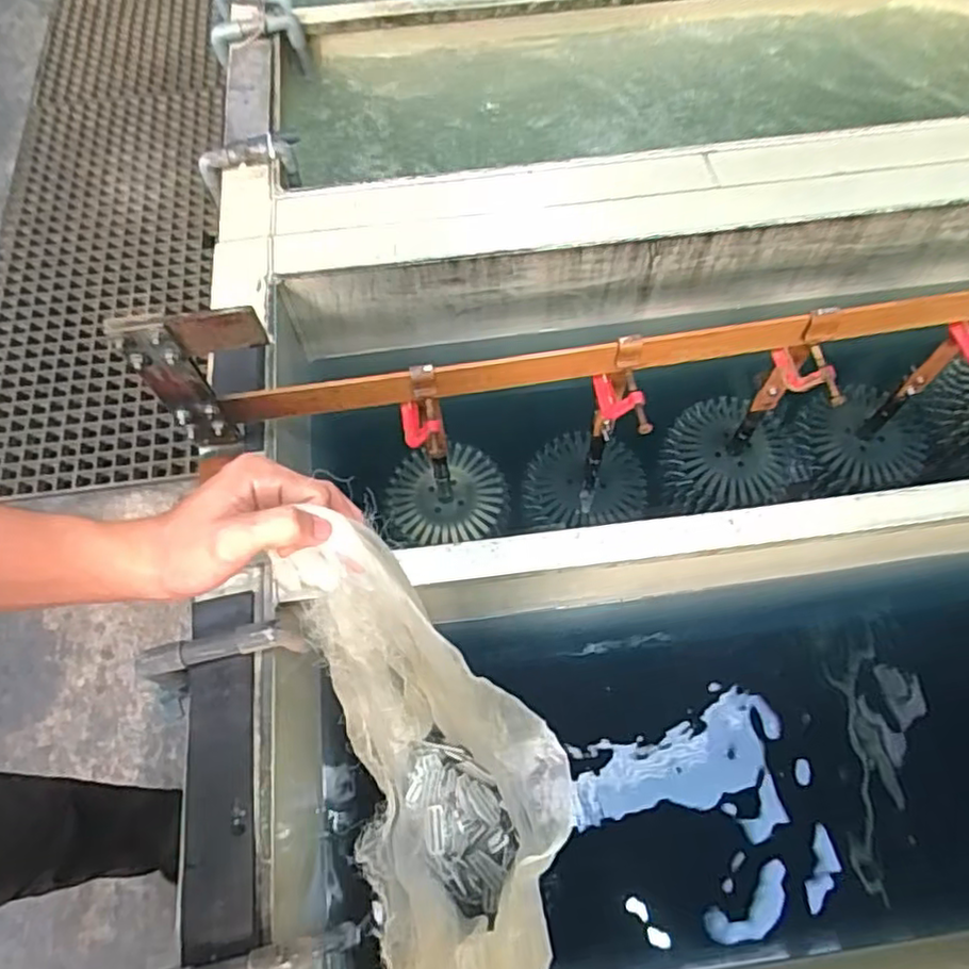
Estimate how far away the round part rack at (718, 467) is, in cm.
124.7
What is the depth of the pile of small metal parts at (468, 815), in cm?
93.9
